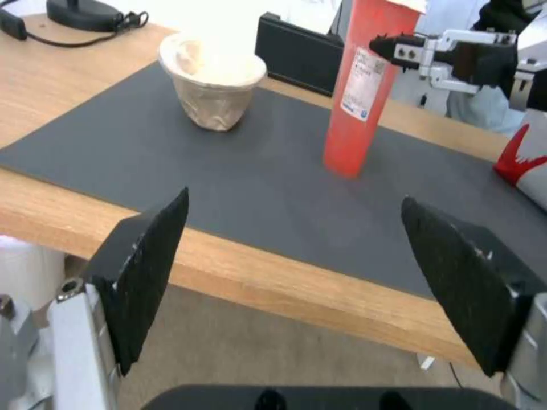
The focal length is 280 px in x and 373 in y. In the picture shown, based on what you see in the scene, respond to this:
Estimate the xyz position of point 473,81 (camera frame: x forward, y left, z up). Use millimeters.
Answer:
(275, -202, 96)

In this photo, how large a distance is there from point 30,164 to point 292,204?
0.875ft

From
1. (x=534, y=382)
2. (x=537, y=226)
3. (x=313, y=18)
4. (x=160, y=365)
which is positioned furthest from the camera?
(x=160, y=365)

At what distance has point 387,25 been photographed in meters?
0.298

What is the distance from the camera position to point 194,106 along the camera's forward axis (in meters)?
0.360

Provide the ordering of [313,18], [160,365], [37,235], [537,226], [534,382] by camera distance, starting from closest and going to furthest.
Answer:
1. [534,382]
2. [37,235]
3. [537,226]
4. [313,18]
5. [160,365]

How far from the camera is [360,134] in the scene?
36.5 centimetres

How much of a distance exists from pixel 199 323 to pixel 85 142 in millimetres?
940

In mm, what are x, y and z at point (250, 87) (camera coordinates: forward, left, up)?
(355, 28, 116)

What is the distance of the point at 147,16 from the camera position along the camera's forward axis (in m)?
0.688

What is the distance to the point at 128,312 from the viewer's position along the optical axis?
83 millimetres

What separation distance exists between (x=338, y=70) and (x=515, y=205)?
0.386 meters

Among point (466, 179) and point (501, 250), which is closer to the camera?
point (501, 250)

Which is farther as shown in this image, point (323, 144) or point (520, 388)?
point (323, 144)

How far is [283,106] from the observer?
0.529m

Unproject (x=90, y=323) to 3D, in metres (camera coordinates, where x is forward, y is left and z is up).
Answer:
(0.069, 0.045, -0.022)

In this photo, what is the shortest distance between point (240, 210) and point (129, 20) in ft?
1.852

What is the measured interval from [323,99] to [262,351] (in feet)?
2.690

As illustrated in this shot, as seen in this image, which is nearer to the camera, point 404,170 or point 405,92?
point 404,170

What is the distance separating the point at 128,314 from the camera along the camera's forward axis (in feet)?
0.273

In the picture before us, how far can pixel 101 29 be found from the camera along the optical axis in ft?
1.911

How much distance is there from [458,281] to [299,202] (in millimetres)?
240

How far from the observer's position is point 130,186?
28.1cm
